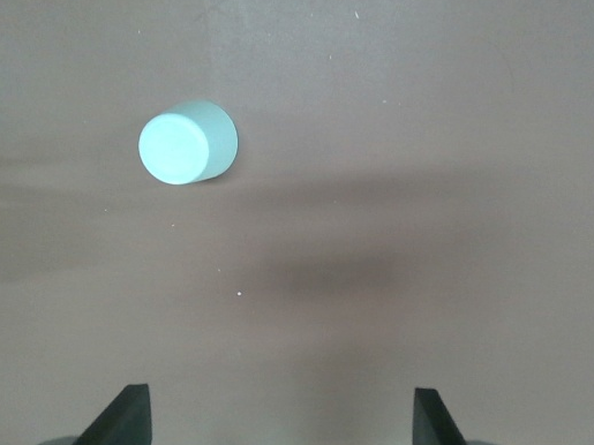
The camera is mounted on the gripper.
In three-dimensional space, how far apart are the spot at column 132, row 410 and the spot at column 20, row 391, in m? 0.507 meters
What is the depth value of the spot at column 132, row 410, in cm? 13.5 centimeters
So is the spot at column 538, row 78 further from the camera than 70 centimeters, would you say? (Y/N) N
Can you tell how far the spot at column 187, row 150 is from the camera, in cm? 35.8 centimeters
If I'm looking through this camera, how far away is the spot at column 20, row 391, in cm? 53.3 centimeters
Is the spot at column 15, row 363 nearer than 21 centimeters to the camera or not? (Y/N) N
